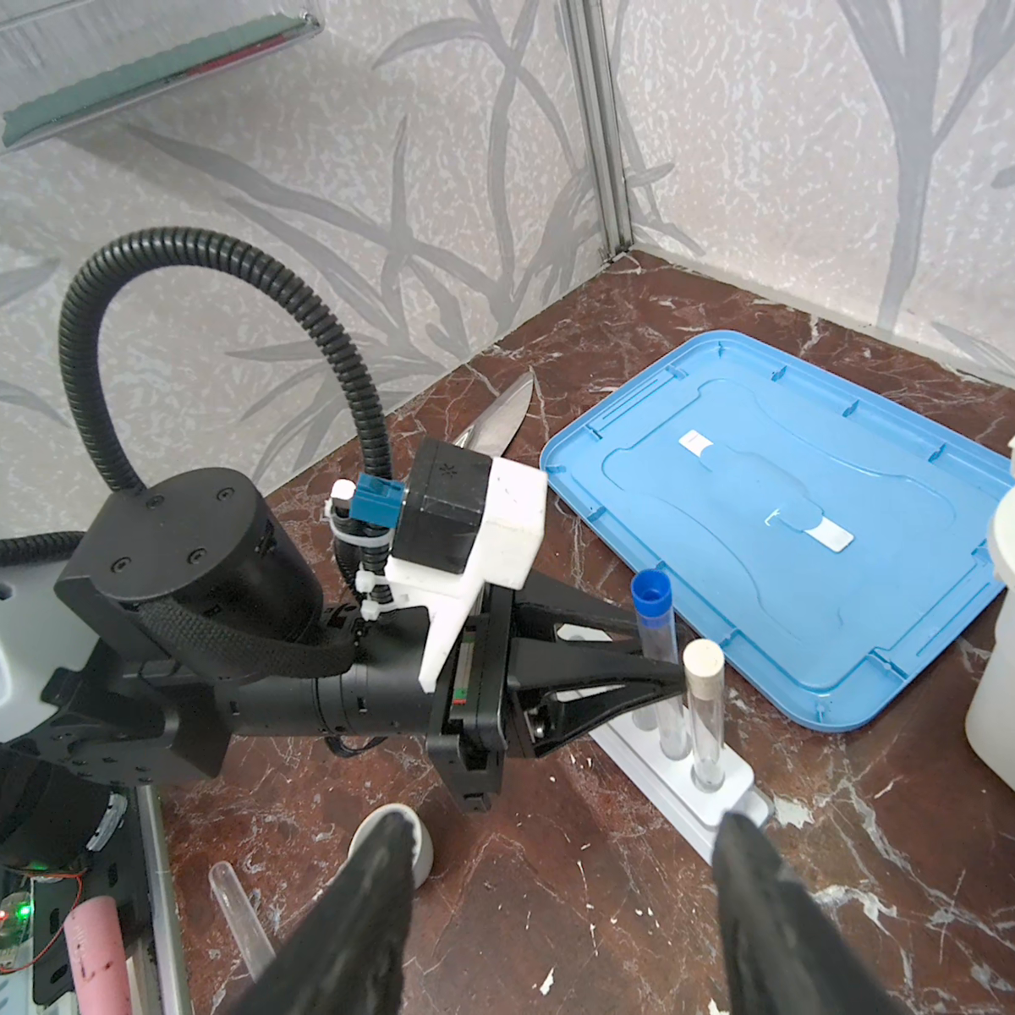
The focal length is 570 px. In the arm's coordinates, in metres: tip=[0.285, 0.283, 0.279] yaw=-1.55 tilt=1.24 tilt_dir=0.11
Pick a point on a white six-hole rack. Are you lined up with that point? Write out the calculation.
White six-hole rack: at (697, 800)
Going straight down, the gripper lands at: (685, 1005)
Error right in the image: about 0.022 m
Error up in the image: about 0.073 m
Image right, in the arm's axes = (cos(yaw), sin(yaw)) = (cos(-1.55), sin(-1.55)) = (0.021, -1.000)
Image up, in the arm's axes = (-sin(yaw), cos(yaw)) = (1.000, 0.021)
Move = error right * image right + error up * image up = 0.022 * (0.021, -1.000) + 0.073 * (1.000, 0.021) = (0.073, -0.020) m
Goal = tip + move = (0.285, 0.283) + (0.073, -0.020) = (0.358, 0.263) m
Distance to move = sqrt(0.073^2 + (-0.020)^2) = 0.076 m
Lined up (within 0.02 m)? 0.076 >= 0.02, so no
